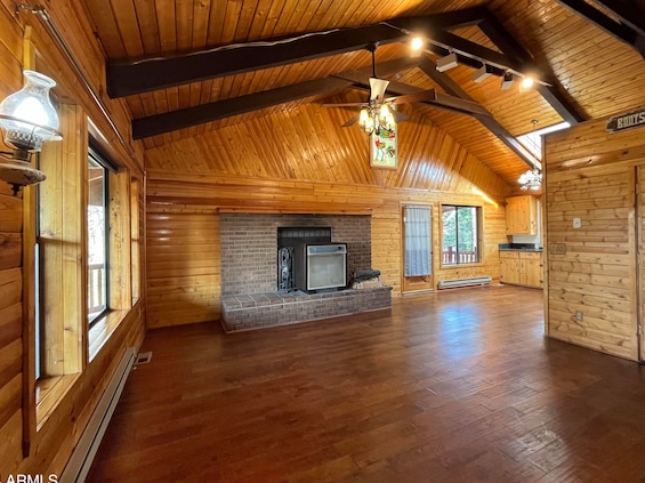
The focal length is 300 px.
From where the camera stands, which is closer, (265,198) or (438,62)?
(438,62)

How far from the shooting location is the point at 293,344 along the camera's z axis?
4113 millimetres

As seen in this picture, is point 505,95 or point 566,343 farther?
point 505,95

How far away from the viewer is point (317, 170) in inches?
237

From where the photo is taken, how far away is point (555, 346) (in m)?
3.88

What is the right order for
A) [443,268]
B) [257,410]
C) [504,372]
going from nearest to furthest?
[257,410], [504,372], [443,268]

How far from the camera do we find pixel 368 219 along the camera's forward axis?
653 cm

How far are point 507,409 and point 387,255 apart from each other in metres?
4.55

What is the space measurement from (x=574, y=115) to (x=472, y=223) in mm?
4672

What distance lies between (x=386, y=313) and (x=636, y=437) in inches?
143

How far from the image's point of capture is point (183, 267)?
5.11m

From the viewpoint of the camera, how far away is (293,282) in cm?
572

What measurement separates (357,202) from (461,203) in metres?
3.32

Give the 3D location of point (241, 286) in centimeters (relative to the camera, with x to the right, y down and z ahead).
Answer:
(-142, 78, 541)

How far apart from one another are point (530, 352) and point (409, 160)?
15.5 ft

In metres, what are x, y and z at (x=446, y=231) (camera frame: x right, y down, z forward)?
(3.42, -0.29, 8.14)

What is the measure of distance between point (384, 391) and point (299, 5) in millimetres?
3476

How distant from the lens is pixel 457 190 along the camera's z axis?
786 cm

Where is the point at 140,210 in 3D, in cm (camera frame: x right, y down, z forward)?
(-249, -43, 423)

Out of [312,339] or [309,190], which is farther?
[309,190]

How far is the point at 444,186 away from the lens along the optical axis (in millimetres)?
7676

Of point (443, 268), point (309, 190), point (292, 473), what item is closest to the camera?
point (292, 473)

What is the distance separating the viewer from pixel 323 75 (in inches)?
169
